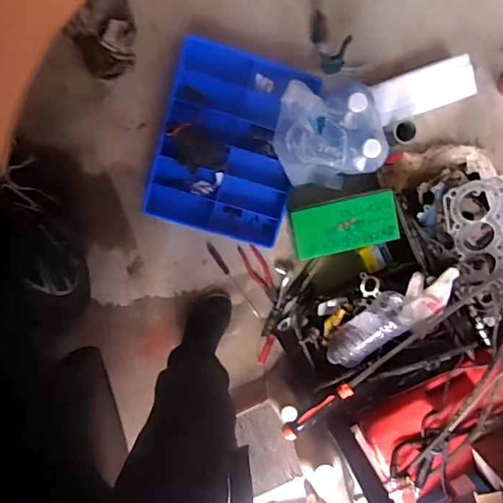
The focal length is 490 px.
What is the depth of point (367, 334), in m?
1.14
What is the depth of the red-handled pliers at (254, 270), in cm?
131.2
